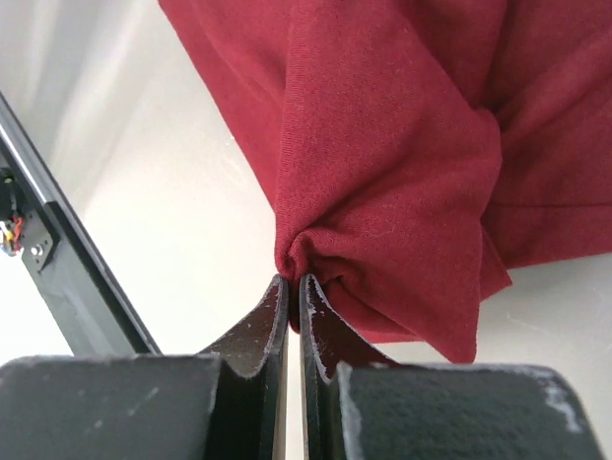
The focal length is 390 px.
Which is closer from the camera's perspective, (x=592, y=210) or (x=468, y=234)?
(x=468, y=234)

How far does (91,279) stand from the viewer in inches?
16.73

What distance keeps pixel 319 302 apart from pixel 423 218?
0.179 feet

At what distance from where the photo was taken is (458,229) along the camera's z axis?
14.6 cm

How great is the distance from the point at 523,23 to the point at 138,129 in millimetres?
298

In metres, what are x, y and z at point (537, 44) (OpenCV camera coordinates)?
(0.108, -0.086, 0.178)

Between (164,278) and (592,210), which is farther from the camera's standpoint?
(164,278)

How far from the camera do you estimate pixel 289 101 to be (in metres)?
0.138

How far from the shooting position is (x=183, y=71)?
0.981 feet

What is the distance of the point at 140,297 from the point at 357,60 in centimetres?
34.0

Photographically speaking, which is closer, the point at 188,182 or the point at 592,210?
the point at 592,210

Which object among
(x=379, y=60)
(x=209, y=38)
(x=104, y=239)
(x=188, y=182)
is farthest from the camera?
(x=104, y=239)

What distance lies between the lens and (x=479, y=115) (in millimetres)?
158

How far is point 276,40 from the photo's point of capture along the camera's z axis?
18.4 cm

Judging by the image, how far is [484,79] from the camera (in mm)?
186

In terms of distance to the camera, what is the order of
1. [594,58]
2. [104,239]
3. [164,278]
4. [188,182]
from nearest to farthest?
[594,58] < [188,182] < [164,278] < [104,239]

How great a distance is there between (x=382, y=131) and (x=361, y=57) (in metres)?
0.027

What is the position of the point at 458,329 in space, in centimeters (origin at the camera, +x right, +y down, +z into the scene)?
(5.9, 3.8, 14.9)

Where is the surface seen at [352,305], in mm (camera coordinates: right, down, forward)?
(18, 29, 147)

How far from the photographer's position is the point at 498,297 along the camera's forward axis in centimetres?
21.0

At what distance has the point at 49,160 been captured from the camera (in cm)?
43.4

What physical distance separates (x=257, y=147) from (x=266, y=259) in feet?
0.311
